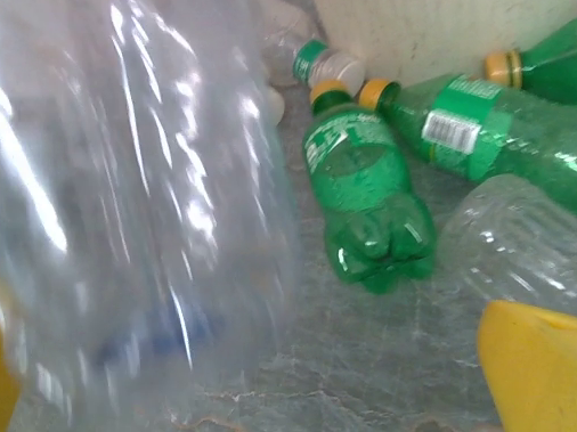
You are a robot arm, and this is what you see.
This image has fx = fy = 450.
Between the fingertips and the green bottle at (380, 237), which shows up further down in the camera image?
The fingertips.

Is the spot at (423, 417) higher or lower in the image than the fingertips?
Lower.

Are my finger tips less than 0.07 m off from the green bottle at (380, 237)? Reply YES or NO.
NO.

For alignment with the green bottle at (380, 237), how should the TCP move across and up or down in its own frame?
Right 0.065 m, down 0.067 m.

